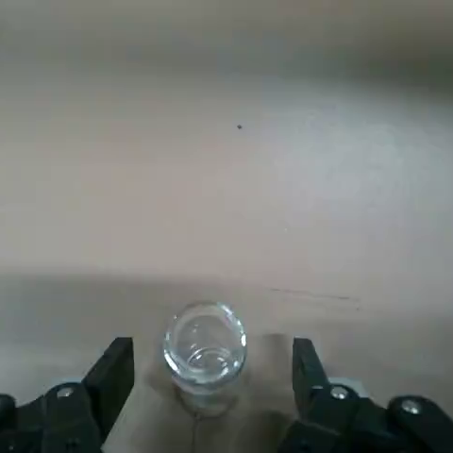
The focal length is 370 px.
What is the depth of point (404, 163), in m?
0.230
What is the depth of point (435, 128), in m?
0.247
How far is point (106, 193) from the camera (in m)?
0.217
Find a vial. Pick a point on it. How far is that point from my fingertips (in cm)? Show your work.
Where the fingertips would meet: at (214, 350), depth ≈ 15.6 cm
Vial: at (206, 350), depth ≈ 11.0 cm
Forward = object depth - fingertip depth = 11.0 - 15.6 = -4.6 cm
Right of the fingertips ≈ 0.0 cm
Down from the fingertips ≈ -1.5 cm
Total distance = √(forward² + right² + down²) = √((-4.6)² + 0.0² + (-1.5)²) = 4.8 cm
